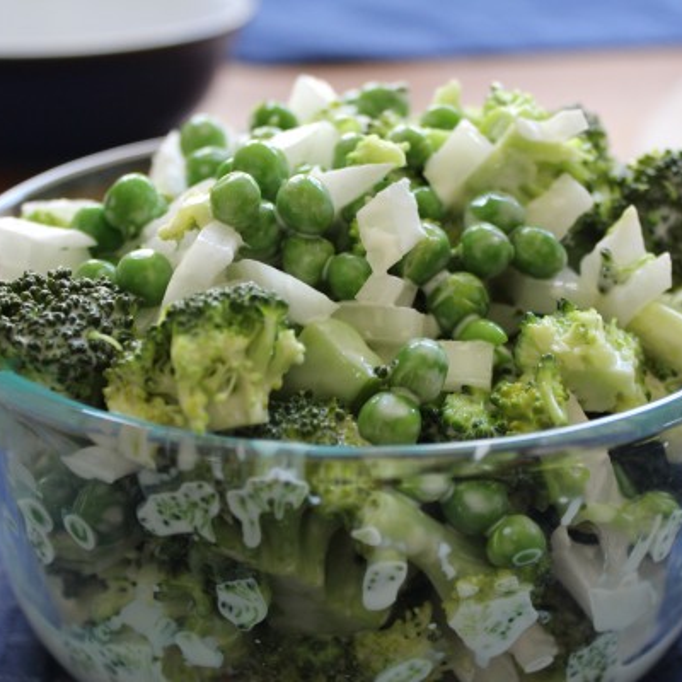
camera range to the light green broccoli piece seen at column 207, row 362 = 27.9cm.
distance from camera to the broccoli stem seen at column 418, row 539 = 28.0cm.
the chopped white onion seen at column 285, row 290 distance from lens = 30.4cm.
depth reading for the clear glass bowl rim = 27.5cm.
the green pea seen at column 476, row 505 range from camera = 27.8cm.
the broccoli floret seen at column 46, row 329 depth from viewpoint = 29.1cm.
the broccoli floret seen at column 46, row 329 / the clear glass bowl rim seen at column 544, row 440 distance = 8.2cm.
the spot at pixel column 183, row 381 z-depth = 27.8cm.
